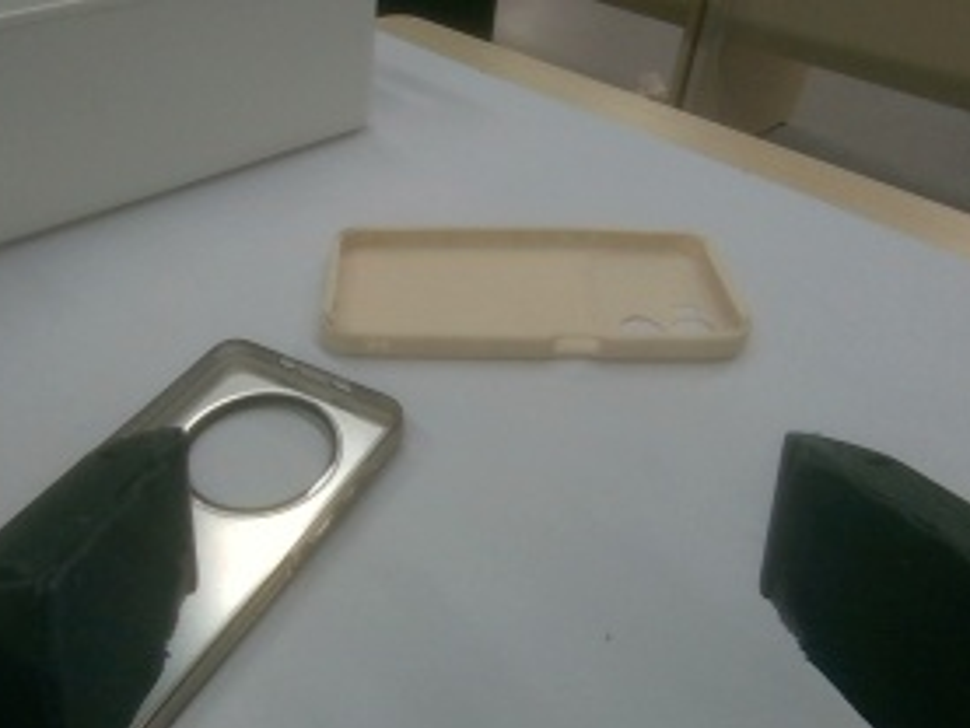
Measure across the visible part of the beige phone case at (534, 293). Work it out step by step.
Physical span ≈ 16.9 cm
Endpoints: (327, 290), (733, 296)
Span in the image = √((733 - 327)² + (296 - 290)²) = 406 px
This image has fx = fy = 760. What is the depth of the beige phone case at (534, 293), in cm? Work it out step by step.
Depth = focal length · physical span / span in the image = 760 · 16.9 / 406 = 31.6 cm
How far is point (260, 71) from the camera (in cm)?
37.2
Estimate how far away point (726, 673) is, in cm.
19.8
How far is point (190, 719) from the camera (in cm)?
19.0
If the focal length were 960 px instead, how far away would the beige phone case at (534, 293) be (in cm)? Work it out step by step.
Depth = focal length · physical span / span in the image = 960 · 16.9 / 406 = 40.0 cm
